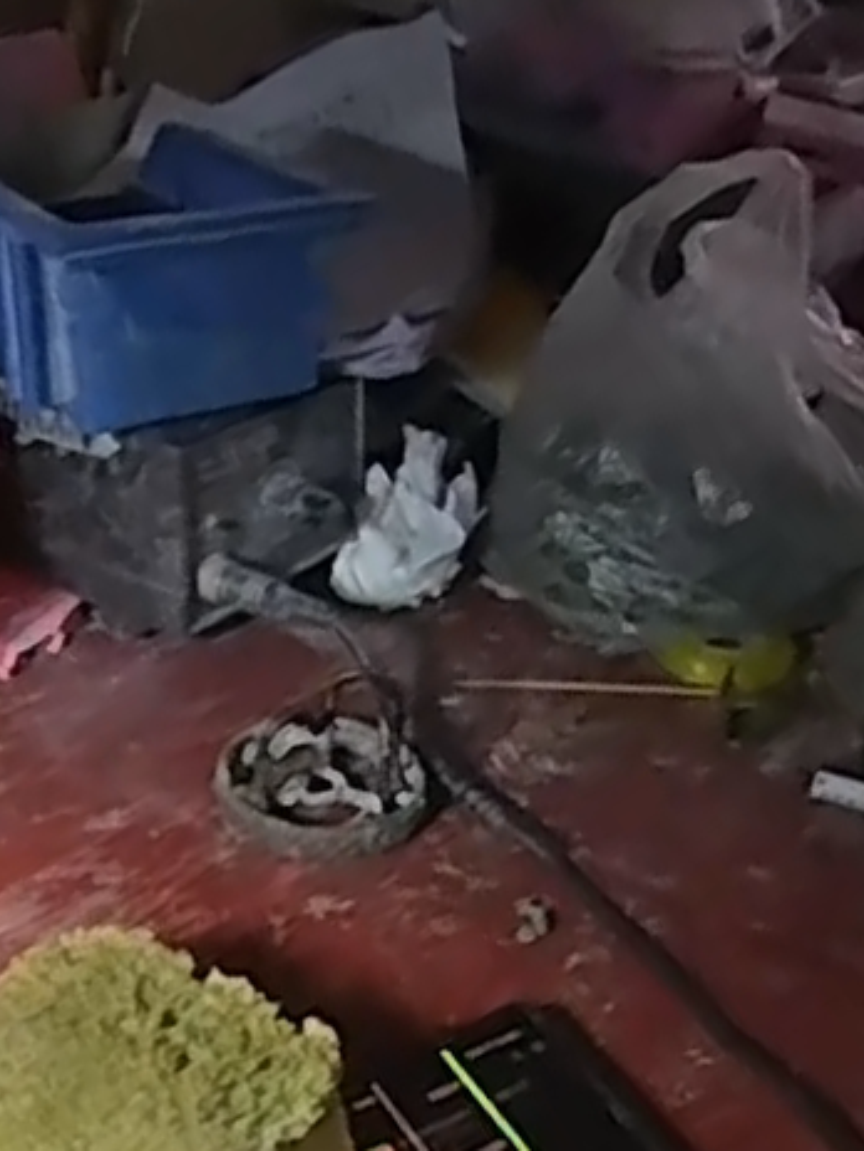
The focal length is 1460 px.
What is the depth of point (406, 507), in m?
0.603
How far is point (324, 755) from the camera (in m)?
0.486
